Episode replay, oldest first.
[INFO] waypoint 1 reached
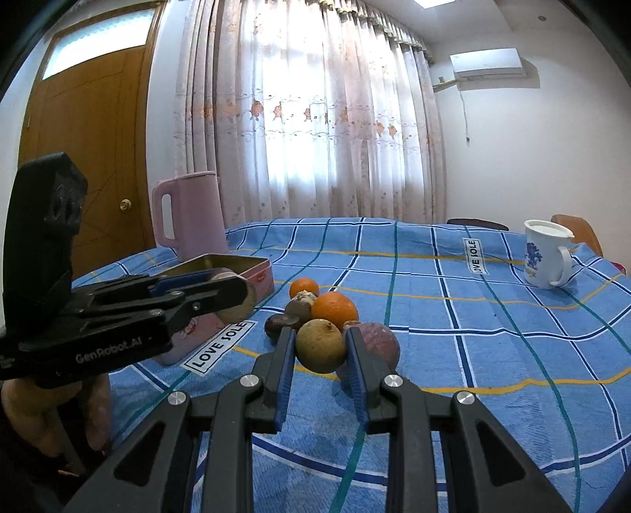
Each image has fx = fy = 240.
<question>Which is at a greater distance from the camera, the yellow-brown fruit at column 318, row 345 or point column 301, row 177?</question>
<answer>point column 301, row 177</answer>
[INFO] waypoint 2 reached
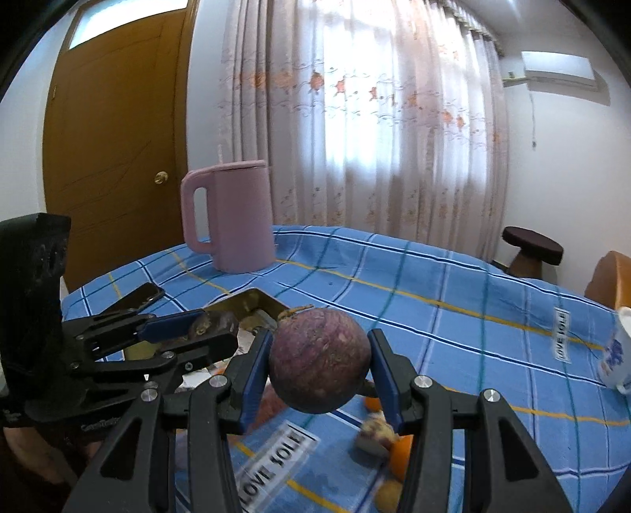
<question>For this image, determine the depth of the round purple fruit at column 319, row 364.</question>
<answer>about 3.4 in</answer>
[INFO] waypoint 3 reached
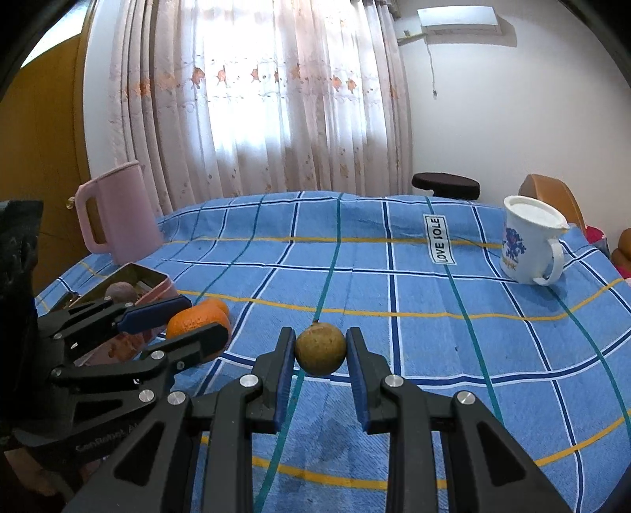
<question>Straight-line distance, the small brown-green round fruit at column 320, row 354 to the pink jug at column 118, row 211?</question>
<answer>about 20.6 in</answer>
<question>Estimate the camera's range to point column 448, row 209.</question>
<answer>about 13.3 in</answer>
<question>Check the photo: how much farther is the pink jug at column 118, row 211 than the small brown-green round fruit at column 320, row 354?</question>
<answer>about 10.4 in</answer>
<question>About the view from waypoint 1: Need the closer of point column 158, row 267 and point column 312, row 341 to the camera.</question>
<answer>point column 312, row 341</answer>
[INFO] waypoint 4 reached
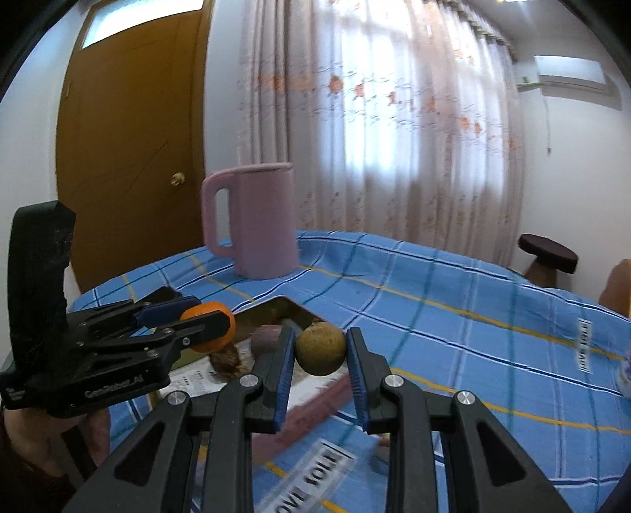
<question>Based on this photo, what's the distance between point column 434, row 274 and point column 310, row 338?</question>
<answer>about 13.1 in</answer>
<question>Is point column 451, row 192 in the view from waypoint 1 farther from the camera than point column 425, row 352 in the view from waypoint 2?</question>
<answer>yes</answer>
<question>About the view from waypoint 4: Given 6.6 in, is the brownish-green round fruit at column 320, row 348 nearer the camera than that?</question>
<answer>yes</answer>
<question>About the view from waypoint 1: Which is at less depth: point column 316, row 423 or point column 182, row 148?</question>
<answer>point column 316, row 423</answer>
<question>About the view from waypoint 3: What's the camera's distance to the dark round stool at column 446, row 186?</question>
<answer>about 64.0 in</answer>
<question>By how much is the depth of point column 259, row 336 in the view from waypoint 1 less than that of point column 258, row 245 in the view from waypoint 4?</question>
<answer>7.9 in</answer>
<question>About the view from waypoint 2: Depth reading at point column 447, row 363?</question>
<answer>about 9.5 in</answer>
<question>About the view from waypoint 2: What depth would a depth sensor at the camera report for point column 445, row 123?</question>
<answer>about 49.2 in</answer>
